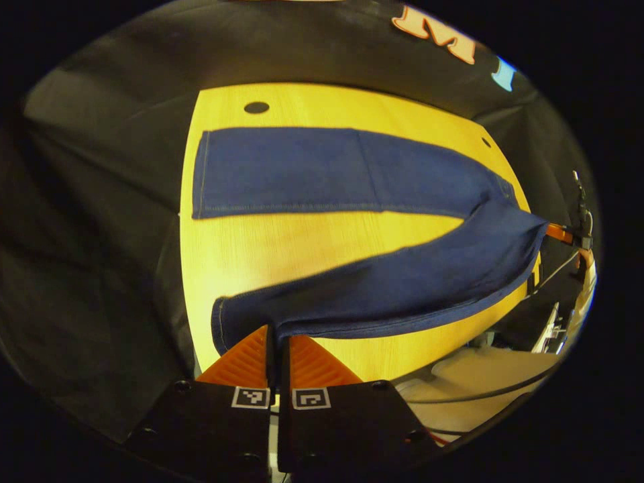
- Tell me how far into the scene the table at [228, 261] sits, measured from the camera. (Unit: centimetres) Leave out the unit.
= 26
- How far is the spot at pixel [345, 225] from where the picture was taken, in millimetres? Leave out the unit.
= 325
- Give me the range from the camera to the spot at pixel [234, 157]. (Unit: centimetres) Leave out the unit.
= 31
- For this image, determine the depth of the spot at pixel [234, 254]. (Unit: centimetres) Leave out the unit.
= 27
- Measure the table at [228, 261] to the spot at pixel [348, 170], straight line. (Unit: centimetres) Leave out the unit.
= 26
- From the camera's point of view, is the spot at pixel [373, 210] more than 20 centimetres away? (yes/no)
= yes
